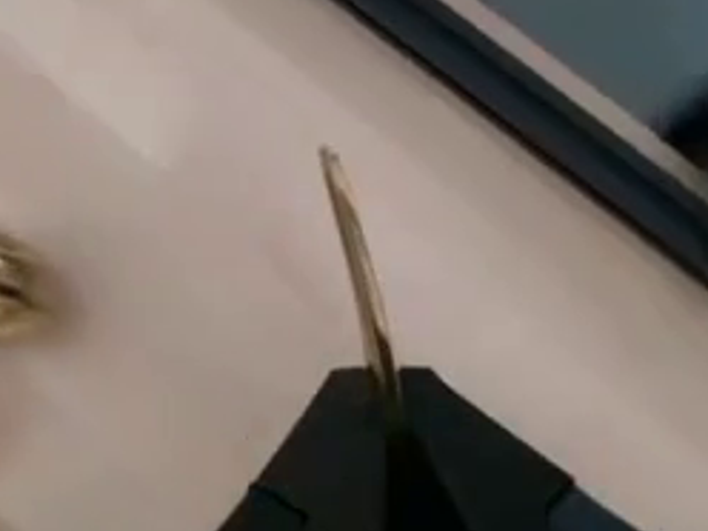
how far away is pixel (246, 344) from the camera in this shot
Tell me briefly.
Pixel (246, 344) appears at a camera distance of 14.3 inches.
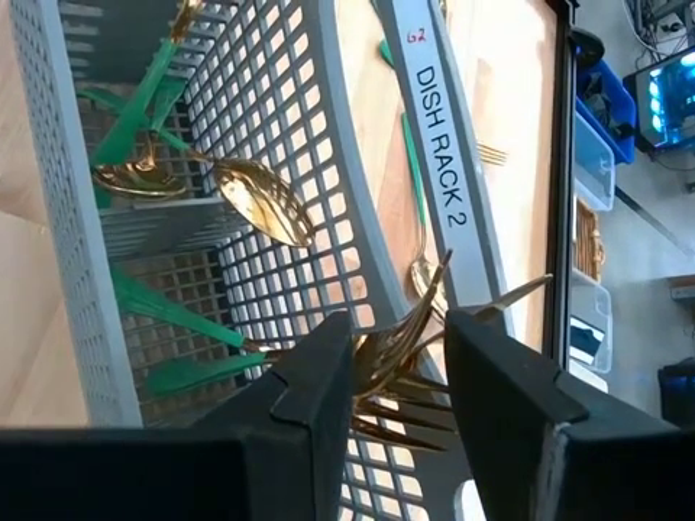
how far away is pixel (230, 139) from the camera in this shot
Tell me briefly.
Pixel (230, 139) appears at a camera distance of 10.0 inches.
